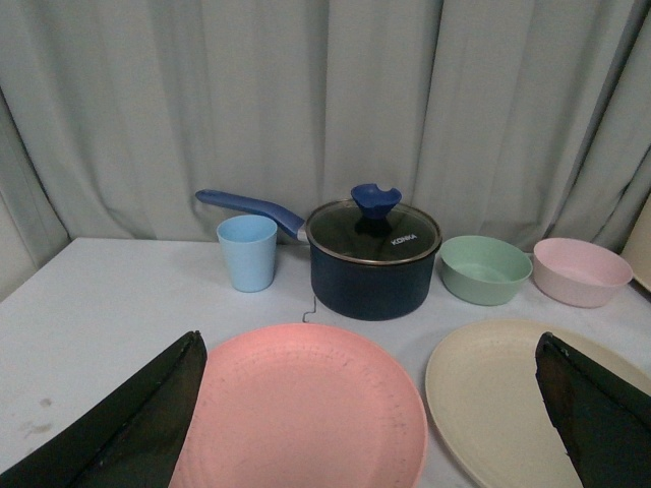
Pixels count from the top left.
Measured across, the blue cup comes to 7 cm.
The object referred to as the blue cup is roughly 10 cm long.
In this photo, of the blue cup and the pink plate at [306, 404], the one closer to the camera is the pink plate.
